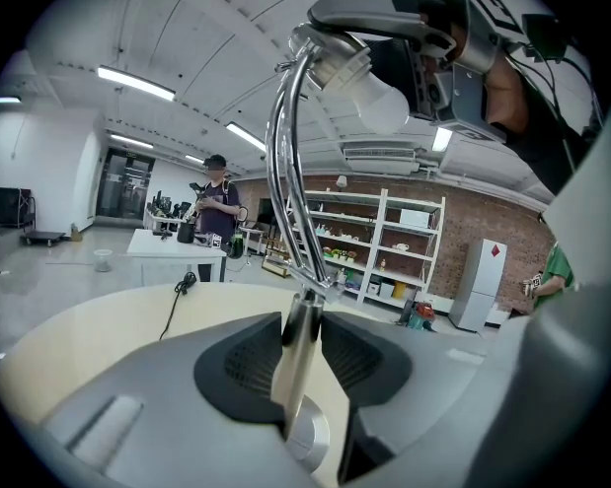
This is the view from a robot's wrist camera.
Between pixel (358, 208) and pixel (213, 269), the object deeper in the scene is pixel (358, 208).
The distance separating pixel (254, 166) and pixel (358, 208) is roughly 3.93 m.
Measured in 3D, the distance from pixel (429, 285) to pixel (213, 269) is 3.53 m.
Pixel (429, 285) is at a depth of 2.45 m.
From where the picture was taken, pixel (261, 105) is about 1.86 m away.
